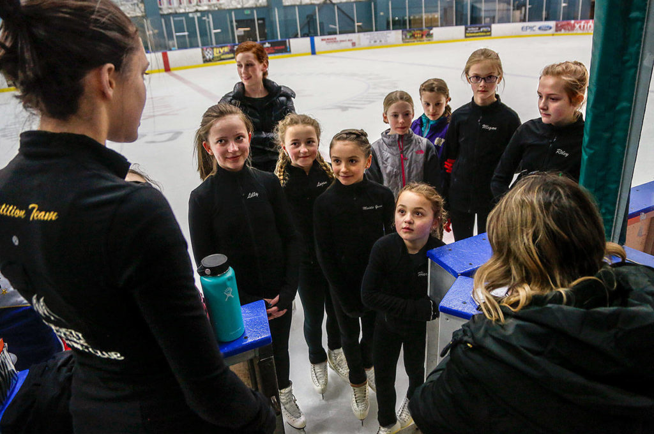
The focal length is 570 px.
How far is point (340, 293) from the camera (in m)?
2.160
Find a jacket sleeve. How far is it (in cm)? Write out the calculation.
Pixel: (288, 243)
Endpoints: (276, 177), (290, 306)
Size in pixels = √((290 - 276)² + (306 - 177)²) = 130 px
True size ≈ 47.7 cm
Distance from the camera = focal length · true size / size in pixels = 570 · 47.7 / 130 = 209.1 cm
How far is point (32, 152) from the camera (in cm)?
104.5
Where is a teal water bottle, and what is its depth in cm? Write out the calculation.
Pixel: (221, 297)
Endpoints: (211, 254), (232, 340)
Size in pixels = √((232 - 211)² + (340 - 254)²) = 89 px
True size ≈ 22.5 cm
Distance from the camera = focal length · true size / size in pixels = 570 · 22.5 / 89 = 144.1 cm
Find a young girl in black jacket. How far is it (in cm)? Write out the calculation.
Pixel: (246, 228)
Endpoints: (212, 106), (303, 425)
Size in pixels = √((303 - 212)² + (425 - 106)²) = 332 px
True size ≈ 118.8 cm
Distance from the camera = focal length · true size / size in pixels = 570 · 118.8 / 332 = 204.0 cm
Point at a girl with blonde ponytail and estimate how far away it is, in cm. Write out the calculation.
Pixel: (311, 280)
Endpoints: (294, 113), (324, 392)
Size in pixels = √((324 - 294)² + (392 - 113)²) = 281 px
True size ≈ 115.7 cm
Distance from the camera = focal length · true size / size in pixels = 570 · 115.7 / 281 = 234.7 cm
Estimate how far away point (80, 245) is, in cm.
100.8
